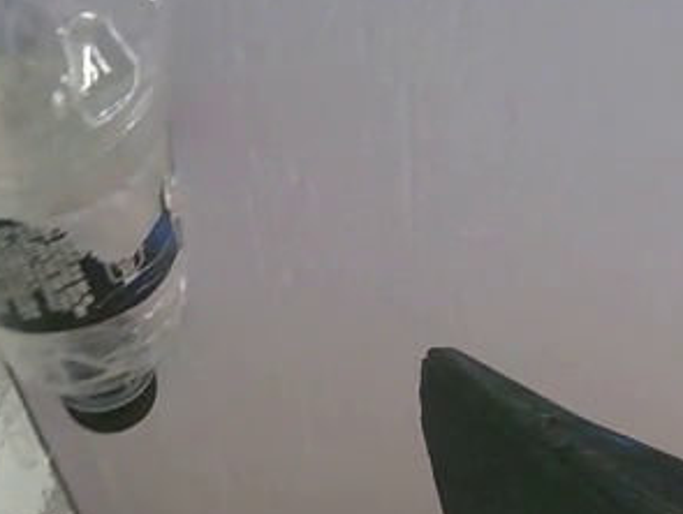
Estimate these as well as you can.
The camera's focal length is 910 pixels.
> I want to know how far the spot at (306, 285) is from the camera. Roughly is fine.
0.28 meters
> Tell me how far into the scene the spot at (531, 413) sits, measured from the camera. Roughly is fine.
0.12 meters
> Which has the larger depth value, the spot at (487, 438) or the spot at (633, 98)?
The spot at (633, 98)
